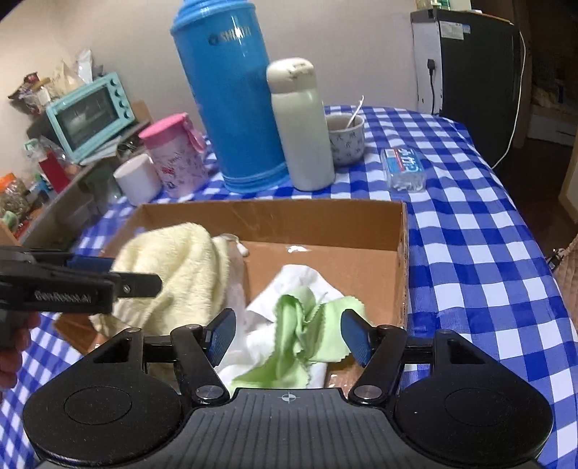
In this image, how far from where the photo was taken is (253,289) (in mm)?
275

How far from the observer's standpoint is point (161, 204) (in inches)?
12.91

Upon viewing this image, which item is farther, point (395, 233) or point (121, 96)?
point (121, 96)

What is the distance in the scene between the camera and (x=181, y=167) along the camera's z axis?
0.428m

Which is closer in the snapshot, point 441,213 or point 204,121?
point 441,213

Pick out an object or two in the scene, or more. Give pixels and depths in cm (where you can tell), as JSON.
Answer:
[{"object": "blue checked tablecloth", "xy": [470, 231], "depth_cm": 26.6}, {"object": "spoon", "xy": [354, 115], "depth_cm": 39.4}, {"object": "tissue pack", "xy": [403, 168], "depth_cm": 32.9}, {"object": "white garment", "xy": [289, 285]}, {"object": "green cloth", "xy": [303, 332]}]

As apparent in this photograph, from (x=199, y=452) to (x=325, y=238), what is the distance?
258mm

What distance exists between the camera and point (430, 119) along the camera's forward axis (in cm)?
50.2

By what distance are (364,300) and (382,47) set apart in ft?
3.236

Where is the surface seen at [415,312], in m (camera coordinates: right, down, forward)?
(0.113, 0.056, 0.217)

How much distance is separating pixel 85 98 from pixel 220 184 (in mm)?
963

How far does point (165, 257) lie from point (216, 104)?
0.757ft

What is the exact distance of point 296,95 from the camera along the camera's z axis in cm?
28.7

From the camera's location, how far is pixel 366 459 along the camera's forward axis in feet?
0.120

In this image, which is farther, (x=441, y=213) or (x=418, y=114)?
(x=418, y=114)

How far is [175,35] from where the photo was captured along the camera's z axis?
10.18 inches

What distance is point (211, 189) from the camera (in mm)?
455

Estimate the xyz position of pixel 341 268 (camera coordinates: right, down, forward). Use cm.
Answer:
(5.4, 1.9, 26.9)
